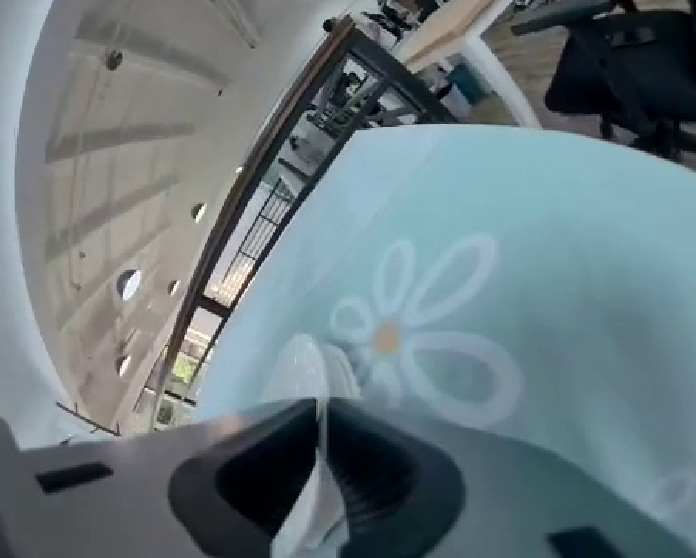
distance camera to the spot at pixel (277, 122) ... 660 millimetres
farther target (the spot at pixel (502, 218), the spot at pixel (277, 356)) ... the spot at pixel (277, 356)
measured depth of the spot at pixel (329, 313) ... 220 millimetres
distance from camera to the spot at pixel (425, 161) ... 211 millimetres
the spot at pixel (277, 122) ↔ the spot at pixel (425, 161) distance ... 674 millimetres
